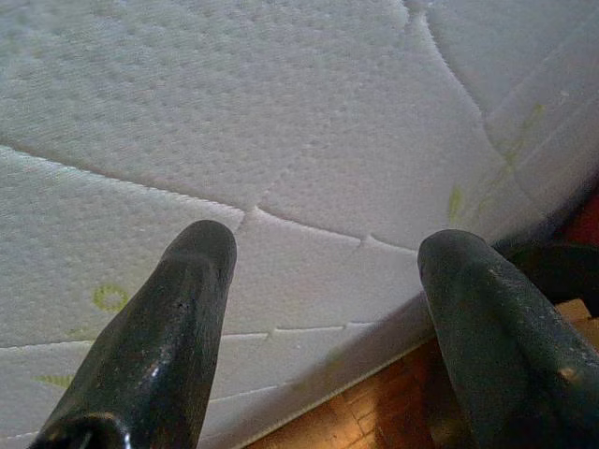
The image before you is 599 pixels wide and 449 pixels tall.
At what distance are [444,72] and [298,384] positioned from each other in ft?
1.320

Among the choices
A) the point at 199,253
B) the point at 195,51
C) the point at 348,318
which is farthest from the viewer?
the point at 348,318

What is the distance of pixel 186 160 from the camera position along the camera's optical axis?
0.145m

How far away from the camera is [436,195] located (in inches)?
10.67

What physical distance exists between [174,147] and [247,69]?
1.51 inches

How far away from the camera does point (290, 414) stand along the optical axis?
1.885 feet

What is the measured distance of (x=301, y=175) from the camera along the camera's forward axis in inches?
7.24

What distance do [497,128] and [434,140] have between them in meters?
0.059

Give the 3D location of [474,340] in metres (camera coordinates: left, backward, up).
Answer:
(-0.034, -0.073, -0.022)

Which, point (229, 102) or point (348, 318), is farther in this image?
point (348, 318)

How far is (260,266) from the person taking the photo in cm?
22.5

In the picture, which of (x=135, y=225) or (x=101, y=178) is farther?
(x=135, y=225)

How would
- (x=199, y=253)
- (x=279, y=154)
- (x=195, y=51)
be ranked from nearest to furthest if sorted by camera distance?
(x=199, y=253) → (x=195, y=51) → (x=279, y=154)

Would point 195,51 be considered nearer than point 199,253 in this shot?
No

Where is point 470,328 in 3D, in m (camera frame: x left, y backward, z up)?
(-0.034, -0.075, -0.020)

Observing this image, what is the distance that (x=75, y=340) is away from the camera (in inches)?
7.73

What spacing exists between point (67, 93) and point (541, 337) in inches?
5.05

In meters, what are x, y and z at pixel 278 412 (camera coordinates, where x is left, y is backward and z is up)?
(0.031, -0.526, -0.259)

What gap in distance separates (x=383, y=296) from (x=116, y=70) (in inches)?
12.60

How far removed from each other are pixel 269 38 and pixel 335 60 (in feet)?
0.101

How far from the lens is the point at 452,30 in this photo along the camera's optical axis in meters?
0.164

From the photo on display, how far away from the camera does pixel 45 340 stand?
18.6 cm

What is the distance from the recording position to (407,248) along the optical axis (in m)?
0.317
